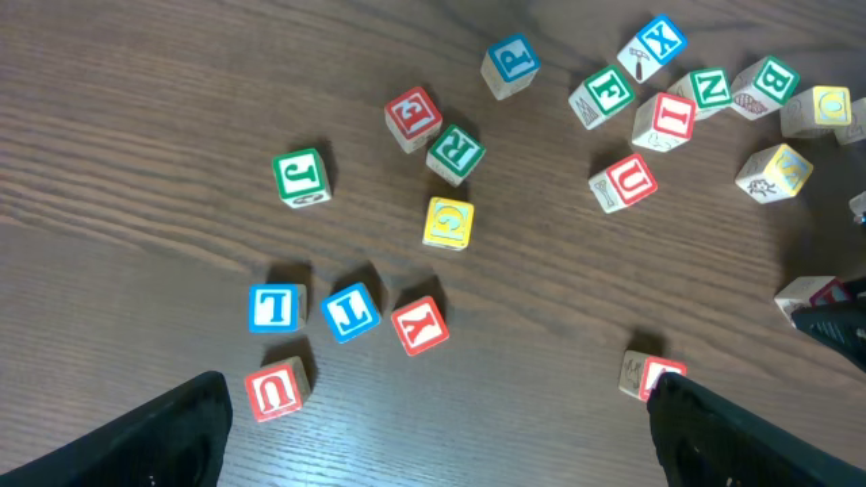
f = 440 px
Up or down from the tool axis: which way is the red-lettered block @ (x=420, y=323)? down
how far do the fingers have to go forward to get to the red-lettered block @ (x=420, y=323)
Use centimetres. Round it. 16 cm
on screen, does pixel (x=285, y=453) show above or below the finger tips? below
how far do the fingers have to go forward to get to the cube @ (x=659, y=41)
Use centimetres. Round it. 28 cm
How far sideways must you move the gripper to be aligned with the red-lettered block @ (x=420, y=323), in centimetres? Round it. left: 1 cm
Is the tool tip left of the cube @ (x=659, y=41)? yes
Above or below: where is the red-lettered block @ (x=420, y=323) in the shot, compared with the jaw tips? above
